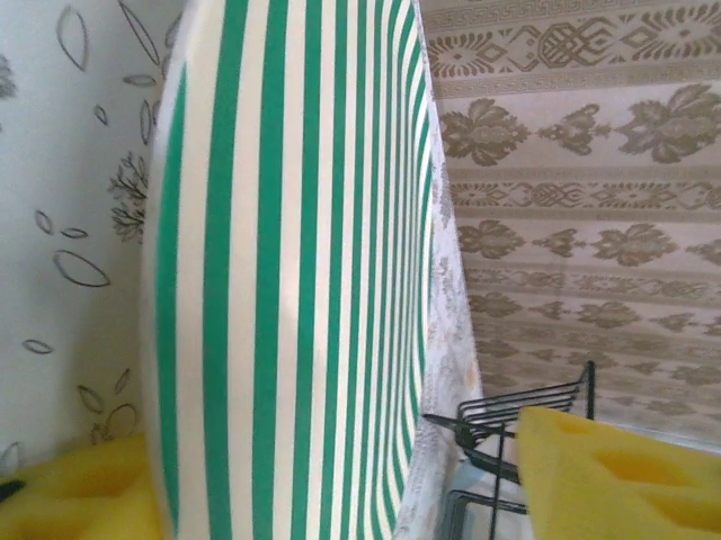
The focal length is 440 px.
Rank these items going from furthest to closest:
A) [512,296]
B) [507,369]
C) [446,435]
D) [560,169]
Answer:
1. [507,369]
2. [512,296]
3. [446,435]
4. [560,169]

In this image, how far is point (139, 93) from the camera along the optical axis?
0.084 meters

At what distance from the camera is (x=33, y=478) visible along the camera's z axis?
0.215ft

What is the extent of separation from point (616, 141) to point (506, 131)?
0.270 feet

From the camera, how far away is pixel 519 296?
54.9cm

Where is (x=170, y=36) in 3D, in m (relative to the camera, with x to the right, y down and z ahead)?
(-0.040, -0.048, 0.090)

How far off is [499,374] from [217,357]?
76.2 cm

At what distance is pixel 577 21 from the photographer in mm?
272

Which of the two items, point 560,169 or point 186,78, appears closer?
point 186,78

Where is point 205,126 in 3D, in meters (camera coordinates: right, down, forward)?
(-0.028, -0.025, 0.077)

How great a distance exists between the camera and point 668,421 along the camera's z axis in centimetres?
75.8

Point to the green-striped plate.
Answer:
[282, 281]

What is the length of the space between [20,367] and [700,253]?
19.77 inches

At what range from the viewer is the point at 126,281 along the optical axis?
8.5 cm

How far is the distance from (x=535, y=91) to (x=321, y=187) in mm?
252

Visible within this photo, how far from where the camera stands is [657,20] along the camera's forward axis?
0.853 feet

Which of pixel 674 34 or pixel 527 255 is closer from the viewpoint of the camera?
pixel 674 34

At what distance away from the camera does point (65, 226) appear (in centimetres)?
7.3
